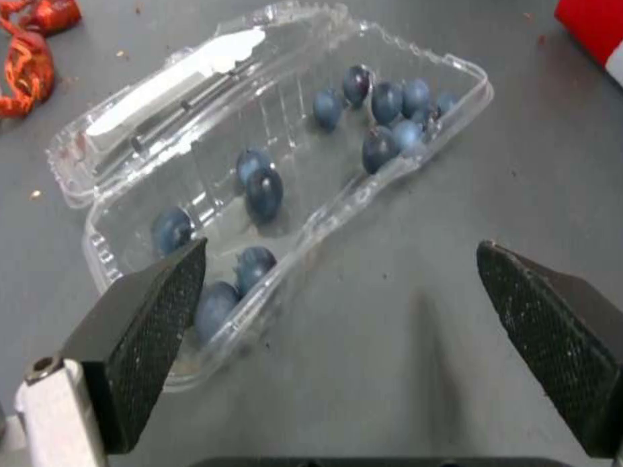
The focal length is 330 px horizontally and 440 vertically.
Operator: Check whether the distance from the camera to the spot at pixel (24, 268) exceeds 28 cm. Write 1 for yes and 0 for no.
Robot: 0
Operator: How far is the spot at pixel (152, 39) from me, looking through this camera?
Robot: About 29.9 cm
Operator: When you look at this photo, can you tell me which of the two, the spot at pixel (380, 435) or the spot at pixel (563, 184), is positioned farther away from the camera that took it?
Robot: The spot at pixel (563, 184)
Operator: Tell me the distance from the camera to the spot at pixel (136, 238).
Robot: About 16.7 cm
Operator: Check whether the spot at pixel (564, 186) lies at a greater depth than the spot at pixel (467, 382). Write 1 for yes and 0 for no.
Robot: 1
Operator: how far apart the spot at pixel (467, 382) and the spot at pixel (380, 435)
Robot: About 3.9 cm
